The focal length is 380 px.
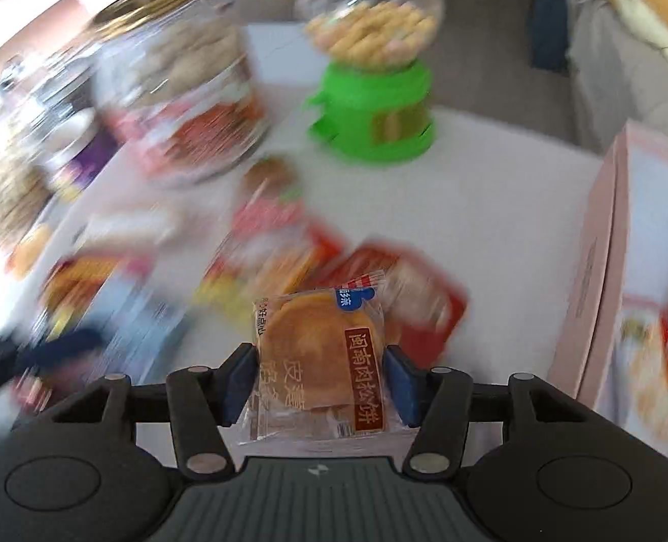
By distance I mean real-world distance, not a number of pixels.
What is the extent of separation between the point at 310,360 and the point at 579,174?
236 millimetres

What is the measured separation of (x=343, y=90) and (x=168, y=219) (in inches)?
5.62

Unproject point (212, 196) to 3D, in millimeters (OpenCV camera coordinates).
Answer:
(-89, -54, 264)

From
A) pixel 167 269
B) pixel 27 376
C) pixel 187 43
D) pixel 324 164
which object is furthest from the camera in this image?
pixel 324 164

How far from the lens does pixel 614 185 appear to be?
17.0 centimetres

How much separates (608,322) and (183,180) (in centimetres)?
28.1

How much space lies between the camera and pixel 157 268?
0.240 meters

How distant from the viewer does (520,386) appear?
0.270 feet

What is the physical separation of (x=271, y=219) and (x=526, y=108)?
1196 mm

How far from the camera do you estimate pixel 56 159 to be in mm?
347

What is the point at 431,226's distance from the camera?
22.8 centimetres

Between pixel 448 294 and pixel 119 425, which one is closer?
pixel 119 425

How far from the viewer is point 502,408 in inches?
3.32

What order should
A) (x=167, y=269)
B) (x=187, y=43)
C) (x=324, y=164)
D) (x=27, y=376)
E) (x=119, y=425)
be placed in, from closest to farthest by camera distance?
(x=119, y=425) < (x=27, y=376) < (x=187, y=43) < (x=167, y=269) < (x=324, y=164)

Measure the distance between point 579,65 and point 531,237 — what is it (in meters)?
0.994

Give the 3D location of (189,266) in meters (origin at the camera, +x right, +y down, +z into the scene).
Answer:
(-0.094, -0.003, 0.236)

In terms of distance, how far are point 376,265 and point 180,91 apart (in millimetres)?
164

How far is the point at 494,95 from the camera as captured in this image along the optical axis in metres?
1.105

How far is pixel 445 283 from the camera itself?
0.201 metres

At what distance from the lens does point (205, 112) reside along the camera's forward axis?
0.741ft

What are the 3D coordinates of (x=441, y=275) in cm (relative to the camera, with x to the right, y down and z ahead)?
(6.1, 0.3, 20.9)

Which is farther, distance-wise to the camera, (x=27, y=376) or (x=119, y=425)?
(x=27, y=376)
